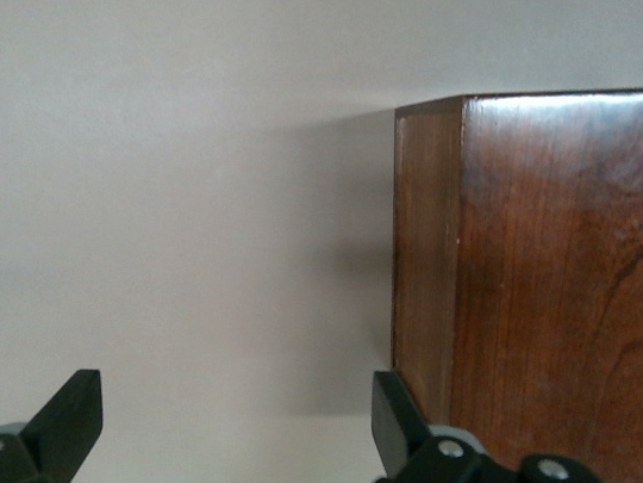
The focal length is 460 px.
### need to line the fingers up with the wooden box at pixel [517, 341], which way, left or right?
Right

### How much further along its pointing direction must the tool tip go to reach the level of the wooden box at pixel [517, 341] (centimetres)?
Approximately 21.4 cm

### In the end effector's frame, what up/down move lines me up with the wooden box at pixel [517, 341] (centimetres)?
Down: 5.7 cm

